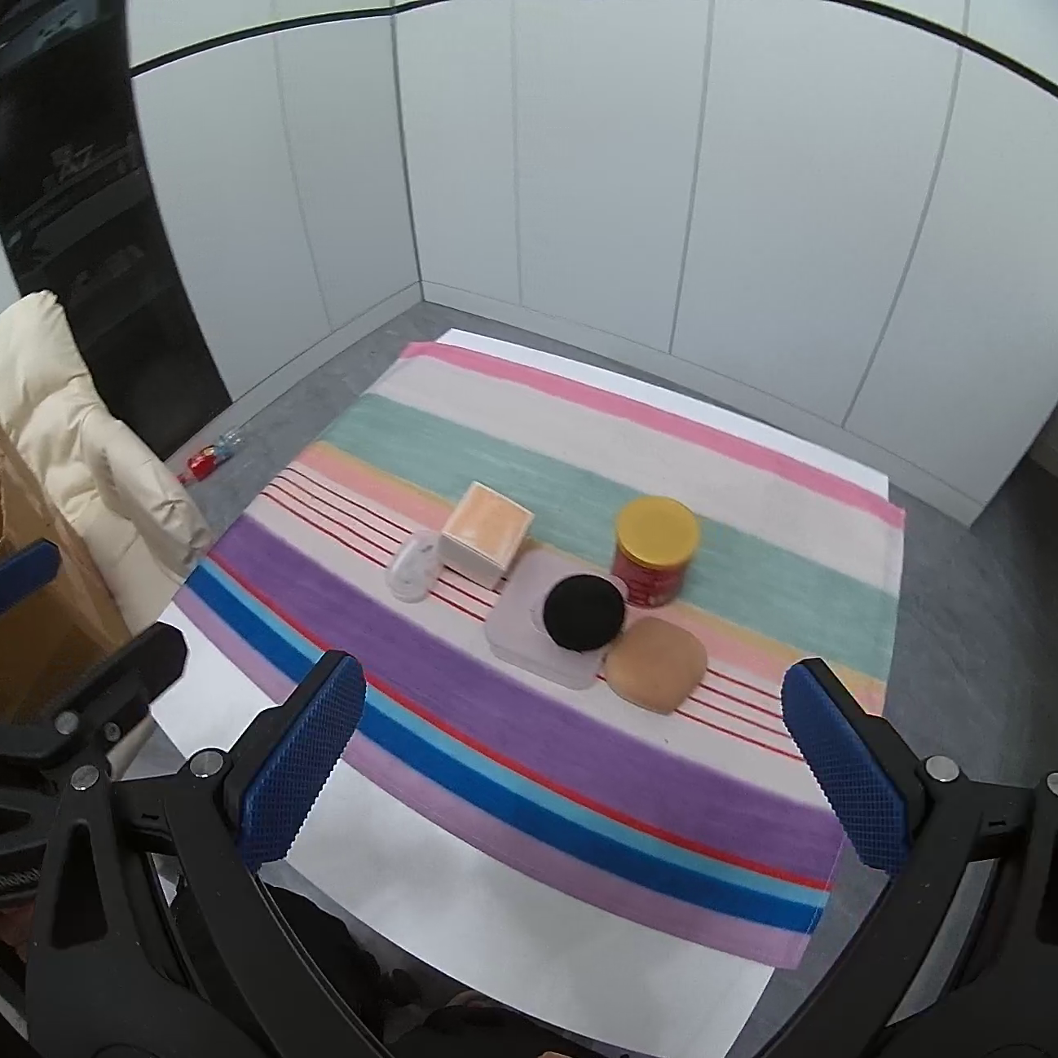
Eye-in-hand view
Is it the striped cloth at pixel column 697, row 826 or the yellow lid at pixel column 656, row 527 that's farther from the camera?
yellow lid
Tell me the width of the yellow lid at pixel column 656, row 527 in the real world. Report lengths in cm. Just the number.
5.5
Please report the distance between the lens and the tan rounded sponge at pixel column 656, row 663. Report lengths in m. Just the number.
0.312
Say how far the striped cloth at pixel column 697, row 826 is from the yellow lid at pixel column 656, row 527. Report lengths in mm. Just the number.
196
